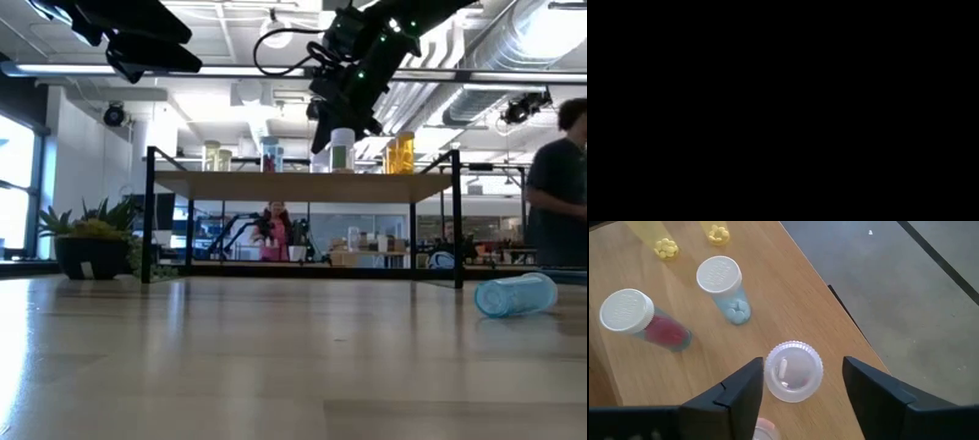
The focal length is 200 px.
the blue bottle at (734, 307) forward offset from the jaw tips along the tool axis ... 4.5 centimetres.
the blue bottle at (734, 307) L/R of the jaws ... Left.
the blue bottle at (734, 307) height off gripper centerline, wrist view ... Up: 2.2 centimetres.
